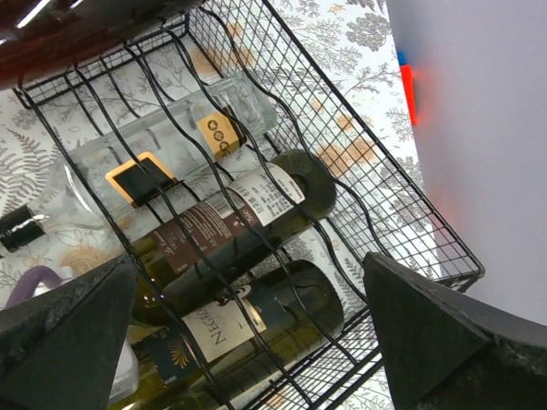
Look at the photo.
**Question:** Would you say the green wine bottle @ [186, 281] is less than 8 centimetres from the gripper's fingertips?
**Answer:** Nope.

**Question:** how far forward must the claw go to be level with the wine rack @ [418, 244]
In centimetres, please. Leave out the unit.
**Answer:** 17.5

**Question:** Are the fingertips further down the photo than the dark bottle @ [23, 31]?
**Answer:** Yep.

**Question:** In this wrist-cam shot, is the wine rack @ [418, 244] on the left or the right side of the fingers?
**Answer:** right

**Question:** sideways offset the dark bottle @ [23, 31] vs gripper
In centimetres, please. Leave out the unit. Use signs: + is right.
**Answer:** -14.5

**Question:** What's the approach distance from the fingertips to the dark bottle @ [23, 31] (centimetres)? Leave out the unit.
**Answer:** 16.9

